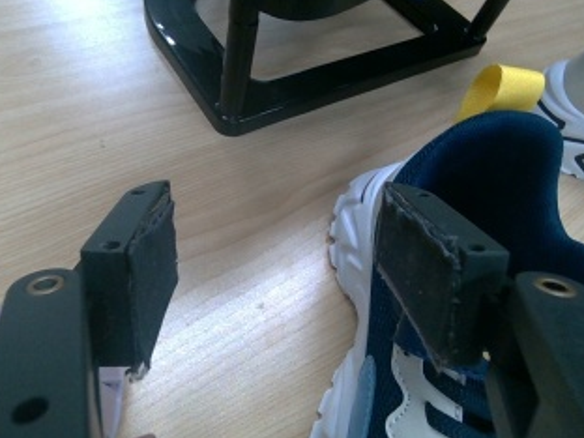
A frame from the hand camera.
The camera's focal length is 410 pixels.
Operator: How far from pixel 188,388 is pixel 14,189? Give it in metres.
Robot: 0.145 metres
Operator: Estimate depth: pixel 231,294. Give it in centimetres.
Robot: 20.9 centimetres
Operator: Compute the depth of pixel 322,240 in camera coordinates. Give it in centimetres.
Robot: 24.0 centimetres
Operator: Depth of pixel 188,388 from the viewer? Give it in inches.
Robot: 7.1 inches
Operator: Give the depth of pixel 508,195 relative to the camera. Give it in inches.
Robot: 7.3 inches
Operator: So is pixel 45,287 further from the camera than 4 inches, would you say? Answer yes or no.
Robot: No
